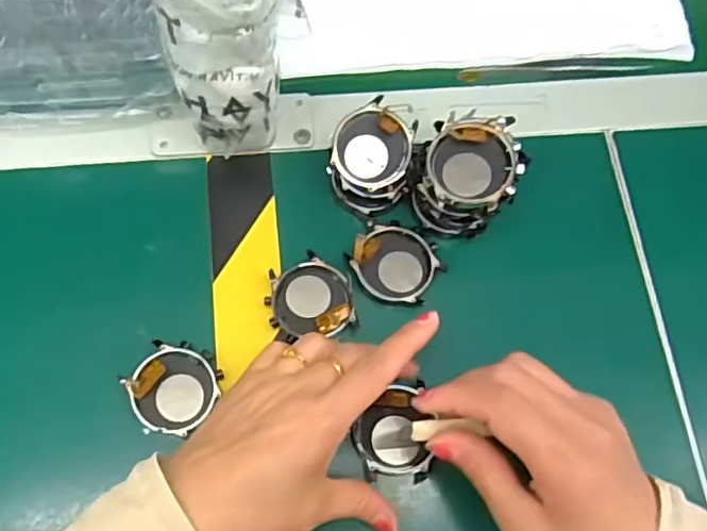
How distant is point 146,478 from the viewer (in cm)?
25.4

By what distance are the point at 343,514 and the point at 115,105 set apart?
261 millimetres

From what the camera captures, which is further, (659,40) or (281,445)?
(659,40)

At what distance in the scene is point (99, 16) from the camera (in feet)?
1.21

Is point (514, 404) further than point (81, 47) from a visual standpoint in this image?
No

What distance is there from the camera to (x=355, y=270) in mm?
349

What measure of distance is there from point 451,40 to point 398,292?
7.51 inches

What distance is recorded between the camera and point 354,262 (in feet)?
1.15

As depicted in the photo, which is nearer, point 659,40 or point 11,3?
point 11,3

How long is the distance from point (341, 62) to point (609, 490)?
0.997 ft

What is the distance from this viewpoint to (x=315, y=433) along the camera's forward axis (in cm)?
26.3

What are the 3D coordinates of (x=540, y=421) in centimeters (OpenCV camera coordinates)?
(7.5, 6.5, 25.7)

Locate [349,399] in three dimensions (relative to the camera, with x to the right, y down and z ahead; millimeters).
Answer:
(-3, 60, 271)

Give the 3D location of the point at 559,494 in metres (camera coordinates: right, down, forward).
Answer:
(0.082, 0.093, 0.252)

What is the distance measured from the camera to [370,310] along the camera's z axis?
35.1cm

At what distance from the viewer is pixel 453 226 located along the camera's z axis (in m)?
0.36

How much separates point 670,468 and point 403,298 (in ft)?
1.18

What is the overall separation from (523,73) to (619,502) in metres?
0.28

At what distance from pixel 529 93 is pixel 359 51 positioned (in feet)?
0.38

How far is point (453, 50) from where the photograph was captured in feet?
1.42

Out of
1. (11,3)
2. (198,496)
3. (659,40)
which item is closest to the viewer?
(198,496)

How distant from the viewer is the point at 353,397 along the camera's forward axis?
272 millimetres

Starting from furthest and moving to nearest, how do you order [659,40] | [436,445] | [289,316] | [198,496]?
[659,40]
[289,316]
[436,445]
[198,496]
